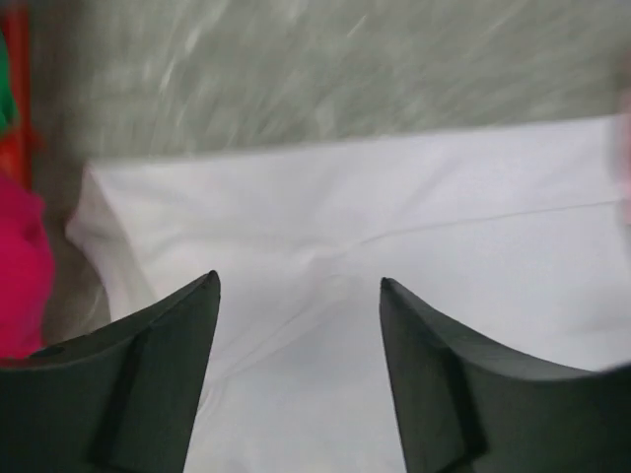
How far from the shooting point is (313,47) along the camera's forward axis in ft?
1.20

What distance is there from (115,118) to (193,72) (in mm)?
77

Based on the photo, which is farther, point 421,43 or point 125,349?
point 421,43

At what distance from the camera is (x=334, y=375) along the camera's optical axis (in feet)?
1.14

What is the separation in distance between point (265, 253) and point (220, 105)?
135 millimetres

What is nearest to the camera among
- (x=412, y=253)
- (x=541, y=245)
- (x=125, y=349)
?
(x=125, y=349)

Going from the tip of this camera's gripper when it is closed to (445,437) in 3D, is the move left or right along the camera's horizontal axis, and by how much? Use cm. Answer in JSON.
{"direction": "right", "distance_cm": 3.2}

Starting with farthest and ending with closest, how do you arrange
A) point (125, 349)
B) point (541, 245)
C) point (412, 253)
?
point (541, 245), point (412, 253), point (125, 349)

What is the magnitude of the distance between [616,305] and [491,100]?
286 mm

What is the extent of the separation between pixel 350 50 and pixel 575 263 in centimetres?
34.6

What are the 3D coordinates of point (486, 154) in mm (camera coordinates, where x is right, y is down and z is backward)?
(187, -92, -415)

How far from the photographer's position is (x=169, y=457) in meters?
0.10

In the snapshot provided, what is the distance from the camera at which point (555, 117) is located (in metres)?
0.45

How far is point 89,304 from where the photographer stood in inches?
11.61

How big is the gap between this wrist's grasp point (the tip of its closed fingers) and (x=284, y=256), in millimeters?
194

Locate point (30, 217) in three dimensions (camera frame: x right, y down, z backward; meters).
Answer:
(-0.144, -0.011, -0.194)

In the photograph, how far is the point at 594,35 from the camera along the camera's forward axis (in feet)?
1.57

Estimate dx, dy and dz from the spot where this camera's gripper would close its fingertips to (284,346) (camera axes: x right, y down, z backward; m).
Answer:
(-0.020, 0.076, -0.186)

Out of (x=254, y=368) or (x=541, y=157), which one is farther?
(x=541, y=157)

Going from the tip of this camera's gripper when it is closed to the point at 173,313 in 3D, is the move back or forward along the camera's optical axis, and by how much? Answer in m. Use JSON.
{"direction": "back", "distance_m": 0.047}

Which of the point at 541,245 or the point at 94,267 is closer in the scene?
the point at 94,267

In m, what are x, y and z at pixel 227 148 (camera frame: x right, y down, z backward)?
(-0.076, -0.079, -0.335)

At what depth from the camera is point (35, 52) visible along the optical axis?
297 mm

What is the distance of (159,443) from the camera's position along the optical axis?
94 mm

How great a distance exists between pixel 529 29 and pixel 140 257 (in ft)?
1.62

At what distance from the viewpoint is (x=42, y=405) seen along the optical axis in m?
0.06

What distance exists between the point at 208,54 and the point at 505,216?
1.114 ft
